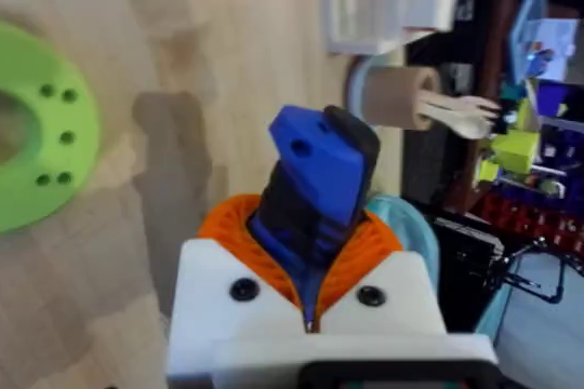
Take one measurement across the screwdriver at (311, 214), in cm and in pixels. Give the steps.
Physical size: about 4.1 cm
Endpoints: (261, 202), (355, 226)
Apparent size = sqrt((355 - 261)^2 + (226 - 202)^2) = 97 px
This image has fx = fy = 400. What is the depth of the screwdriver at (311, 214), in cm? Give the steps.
Depth = focal length * physical size / apparent size = 400 * 4.1 / 97 = 16.9 cm
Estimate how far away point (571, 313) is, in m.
3.17
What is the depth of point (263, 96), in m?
0.29
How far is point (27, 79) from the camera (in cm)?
15.9
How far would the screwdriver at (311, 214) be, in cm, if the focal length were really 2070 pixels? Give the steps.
Depth = focal length * physical size / apparent size = 2070 * 4.1 / 97 = 87.5 cm
